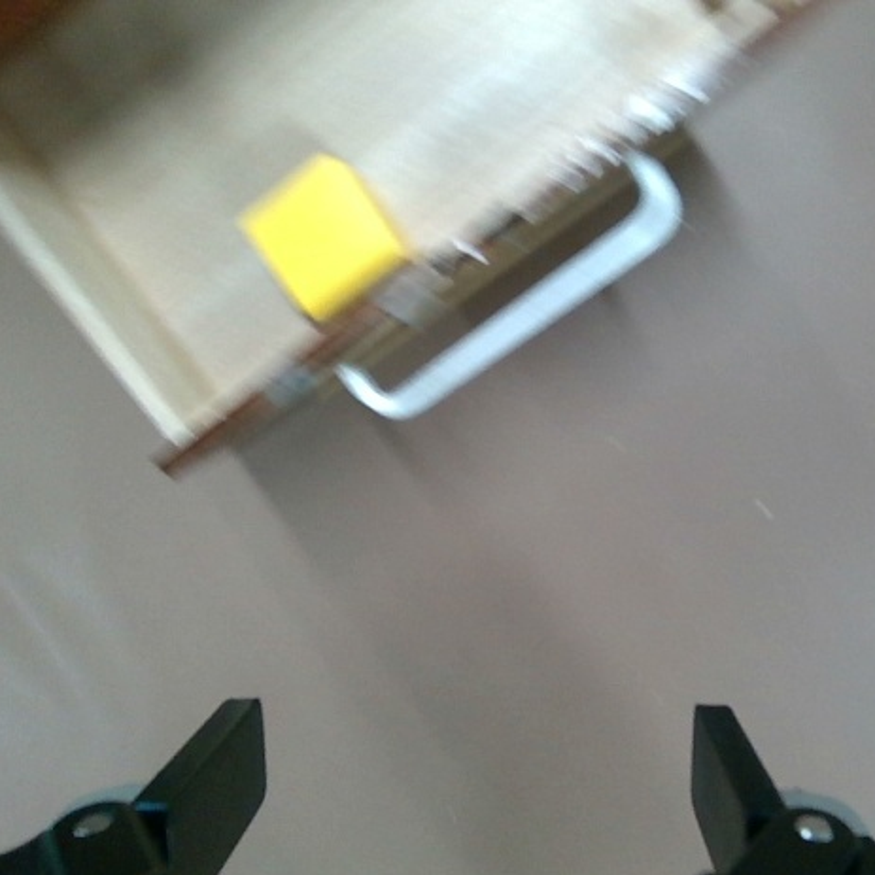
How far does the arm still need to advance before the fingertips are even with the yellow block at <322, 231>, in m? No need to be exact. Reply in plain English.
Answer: The approach-axis offset between the TCP and the yellow block at <322, 231> is 0.15 meters.
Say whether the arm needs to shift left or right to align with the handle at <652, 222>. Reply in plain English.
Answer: Measured against the claw, the handle at <652, 222> lies right.
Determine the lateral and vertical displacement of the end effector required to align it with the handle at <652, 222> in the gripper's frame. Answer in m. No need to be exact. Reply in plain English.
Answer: To line the gripper up with the handle at <652, 222> in its own frame, it should move 0.06 meters right and 0.14 meters up.
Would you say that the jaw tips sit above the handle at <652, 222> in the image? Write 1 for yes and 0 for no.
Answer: 0.
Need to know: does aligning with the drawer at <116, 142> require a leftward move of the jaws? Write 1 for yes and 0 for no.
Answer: 1
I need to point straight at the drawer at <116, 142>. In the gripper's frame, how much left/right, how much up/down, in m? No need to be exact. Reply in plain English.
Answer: The sideways and vertical offset from the gripper's axis to the drawer at <116, 142> is 0.18 meters left and 0.19 meters up.
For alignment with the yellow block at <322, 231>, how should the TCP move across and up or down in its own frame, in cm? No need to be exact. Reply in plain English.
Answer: In the gripper's frame, pointing the fingers straight at the yellow block at <322, 231> calls for a shift of 8 centimeters left and 14 centimeters up.
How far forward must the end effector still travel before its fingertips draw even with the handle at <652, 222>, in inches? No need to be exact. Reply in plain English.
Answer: The along-axis distance from the fingertips to the handle at <652, 222> works out to 7 inches.
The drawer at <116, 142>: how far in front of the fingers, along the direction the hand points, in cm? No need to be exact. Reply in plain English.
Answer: Depth-wise, along the approach, the drawer at <116, 142> lies in front of the fingers by 20 centimeters.
